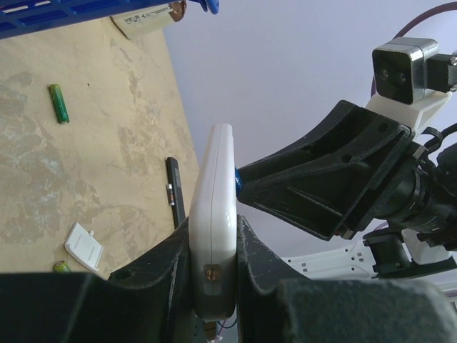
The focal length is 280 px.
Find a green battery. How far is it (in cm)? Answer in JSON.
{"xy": [54, 88], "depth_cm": 30.4}
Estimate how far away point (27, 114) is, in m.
0.27
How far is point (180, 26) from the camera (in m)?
0.83
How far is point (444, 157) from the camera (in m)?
0.23
